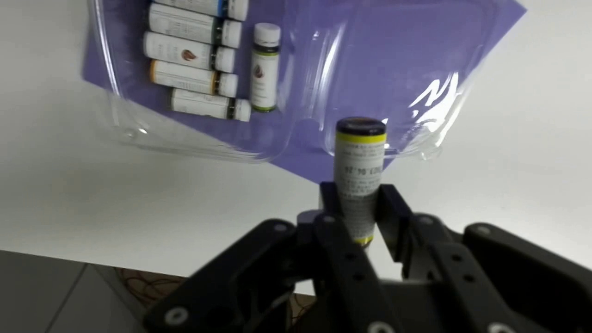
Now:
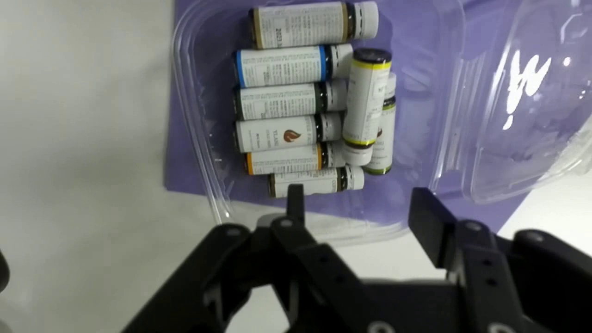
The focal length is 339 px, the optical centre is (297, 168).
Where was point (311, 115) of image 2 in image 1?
[208, 44]
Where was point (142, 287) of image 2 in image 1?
[49, 164]
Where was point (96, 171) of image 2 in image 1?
[20, 43]
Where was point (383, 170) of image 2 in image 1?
[265, 109]
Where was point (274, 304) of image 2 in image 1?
[166, 209]
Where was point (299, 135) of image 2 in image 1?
[195, 57]
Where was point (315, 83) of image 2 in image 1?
[215, 18]
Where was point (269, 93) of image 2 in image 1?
[174, 14]
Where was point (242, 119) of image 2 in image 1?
[150, 30]
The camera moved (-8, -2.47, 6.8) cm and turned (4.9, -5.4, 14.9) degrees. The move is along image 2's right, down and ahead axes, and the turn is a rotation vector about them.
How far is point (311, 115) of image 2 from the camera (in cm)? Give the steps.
In image 1: (208, 44)
Lens distortion: small
Without the rotation = (208, 44) rotated by (-4.9, 5.4, -14.9) degrees = (219, 100)
Shift in x = 219 - 311 = -92 px
Pixels from centre = 219 - 297 = -78 px
Depth = (focal length · move right - pixels from centre · move ahead) / shift = (339 · (-8) - (-78) · 6.8) / (-92) = (-2712 - (-530.4)) / (-92) = -2181.6 / (-92) = 23.7 cm
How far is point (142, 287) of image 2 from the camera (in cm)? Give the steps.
In image 1: (49, 164)
Lens distortion: small
Without the rotation = (49, 164) rotated by (-4.9, 5.4, -14.9) degrees = (103, 249)
Shift in x = 103 - 142 = -39 px
Pixels from centre = 103 - 297 = -194 px
Depth = (focal length · move right - pixels from centre · move ahead) / shift = (339 · (-8) - (-194) · 6.8) / (-39) = (-2712 - (-1319.2)) / (-39) = -1392.8 / (-39) = 35.7 cm
